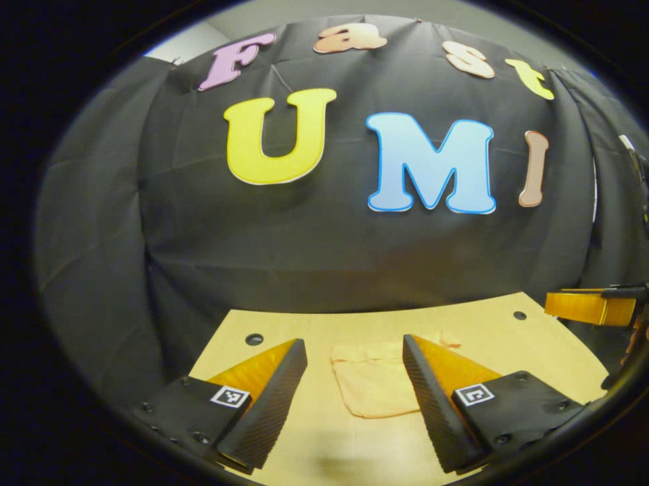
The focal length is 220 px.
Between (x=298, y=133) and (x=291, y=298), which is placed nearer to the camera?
(x=298, y=133)

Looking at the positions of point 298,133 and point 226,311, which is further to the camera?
point 226,311

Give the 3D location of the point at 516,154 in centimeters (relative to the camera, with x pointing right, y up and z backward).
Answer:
(63.6, 35.7, -45.5)

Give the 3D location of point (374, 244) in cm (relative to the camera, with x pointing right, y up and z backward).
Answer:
(14.8, -0.3, -63.5)

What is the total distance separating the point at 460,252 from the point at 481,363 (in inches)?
16.06

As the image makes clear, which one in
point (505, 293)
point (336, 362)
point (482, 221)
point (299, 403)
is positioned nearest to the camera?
point (299, 403)

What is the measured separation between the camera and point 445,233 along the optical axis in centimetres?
59.6

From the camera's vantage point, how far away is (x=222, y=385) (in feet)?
0.241

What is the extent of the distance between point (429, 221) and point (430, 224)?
0.013 m

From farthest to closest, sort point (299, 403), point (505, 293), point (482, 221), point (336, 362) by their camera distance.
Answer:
point (505, 293)
point (482, 221)
point (336, 362)
point (299, 403)

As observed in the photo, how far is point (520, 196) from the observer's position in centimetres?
49.4

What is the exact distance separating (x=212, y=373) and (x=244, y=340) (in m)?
0.176

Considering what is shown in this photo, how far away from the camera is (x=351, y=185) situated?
0.601 m

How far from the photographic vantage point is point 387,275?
0.659 metres

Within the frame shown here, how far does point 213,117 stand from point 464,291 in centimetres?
117.9

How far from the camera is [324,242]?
643mm

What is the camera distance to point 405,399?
1.094 feet

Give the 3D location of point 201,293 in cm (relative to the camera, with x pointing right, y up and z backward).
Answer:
(-49.7, -22.0, -74.4)

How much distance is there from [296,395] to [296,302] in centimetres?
36.8

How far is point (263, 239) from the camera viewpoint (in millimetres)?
654

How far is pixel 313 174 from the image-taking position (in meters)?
0.598

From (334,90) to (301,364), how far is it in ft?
2.521

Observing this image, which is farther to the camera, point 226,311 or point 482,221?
point 226,311
